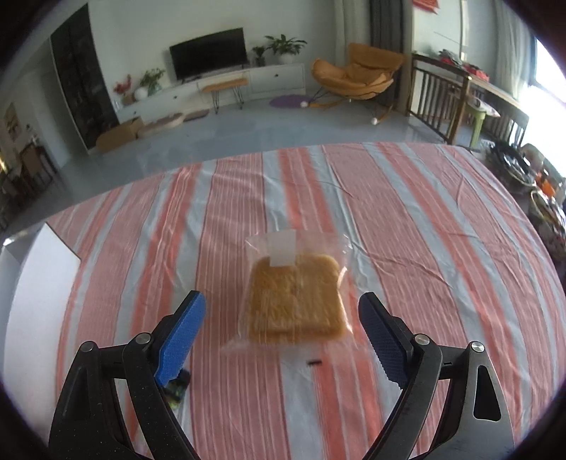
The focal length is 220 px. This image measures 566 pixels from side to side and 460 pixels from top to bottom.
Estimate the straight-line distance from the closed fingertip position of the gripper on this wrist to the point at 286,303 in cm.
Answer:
1.6

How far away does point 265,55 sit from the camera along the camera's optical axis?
5.751ft

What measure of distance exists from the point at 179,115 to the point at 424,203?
2.465m

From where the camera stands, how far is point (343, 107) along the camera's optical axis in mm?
1715

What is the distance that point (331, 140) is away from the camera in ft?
4.352

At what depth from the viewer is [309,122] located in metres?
1.532

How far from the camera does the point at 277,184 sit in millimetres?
297

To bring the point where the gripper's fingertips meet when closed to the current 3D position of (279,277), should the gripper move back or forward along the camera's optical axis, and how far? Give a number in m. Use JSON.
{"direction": "forward", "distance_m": 0.025}

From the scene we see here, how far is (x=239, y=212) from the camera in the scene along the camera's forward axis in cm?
27.0

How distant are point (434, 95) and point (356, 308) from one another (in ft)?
6.390

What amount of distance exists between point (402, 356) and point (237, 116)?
2106 mm

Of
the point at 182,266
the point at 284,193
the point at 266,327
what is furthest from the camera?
the point at 284,193

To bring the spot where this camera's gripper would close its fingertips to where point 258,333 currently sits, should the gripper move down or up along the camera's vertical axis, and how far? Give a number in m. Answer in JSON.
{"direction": "down", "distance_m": 0.030}

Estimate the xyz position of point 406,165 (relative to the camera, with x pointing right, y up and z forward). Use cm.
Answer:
(21.4, 11.5, 30.7)

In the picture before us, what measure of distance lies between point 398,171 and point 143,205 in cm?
41.2

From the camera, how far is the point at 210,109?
2.030 metres

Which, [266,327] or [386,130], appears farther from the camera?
[386,130]

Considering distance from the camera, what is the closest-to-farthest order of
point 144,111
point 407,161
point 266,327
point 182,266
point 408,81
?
point 266,327, point 182,266, point 407,161, point 408,81, point 144,111

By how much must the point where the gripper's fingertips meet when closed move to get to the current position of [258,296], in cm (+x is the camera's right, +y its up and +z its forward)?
(-1.6, -0.8, 1.9)

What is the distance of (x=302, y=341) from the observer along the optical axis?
5.26 inches

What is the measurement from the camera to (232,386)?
0.145 metres

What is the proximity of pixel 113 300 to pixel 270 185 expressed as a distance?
0.851ft

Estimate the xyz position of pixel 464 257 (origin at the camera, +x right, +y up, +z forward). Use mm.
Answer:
(223, -28, 191)

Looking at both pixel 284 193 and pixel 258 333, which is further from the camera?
pixel 284 193

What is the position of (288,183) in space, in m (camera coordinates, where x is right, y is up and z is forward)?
(0.012, 0.070, 0.296)

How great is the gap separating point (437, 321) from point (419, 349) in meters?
0.145

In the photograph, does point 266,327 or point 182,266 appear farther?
point 182,266
